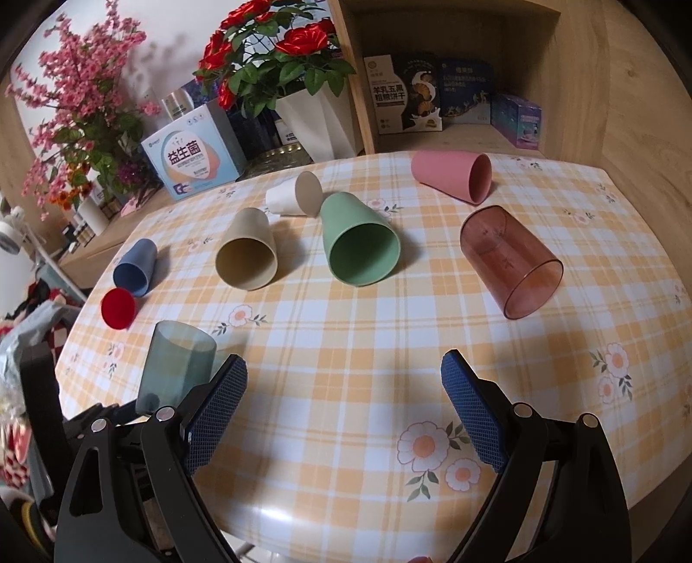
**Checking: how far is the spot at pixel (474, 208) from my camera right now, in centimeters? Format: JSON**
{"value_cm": 31.8}

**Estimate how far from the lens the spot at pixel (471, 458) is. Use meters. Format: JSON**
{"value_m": 0.148}

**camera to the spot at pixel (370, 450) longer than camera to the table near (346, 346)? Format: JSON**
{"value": false}

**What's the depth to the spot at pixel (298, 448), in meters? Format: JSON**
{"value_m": 0.183}

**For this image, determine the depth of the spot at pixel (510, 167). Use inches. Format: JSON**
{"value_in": 14.7}

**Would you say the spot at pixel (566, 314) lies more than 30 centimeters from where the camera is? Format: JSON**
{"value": false}

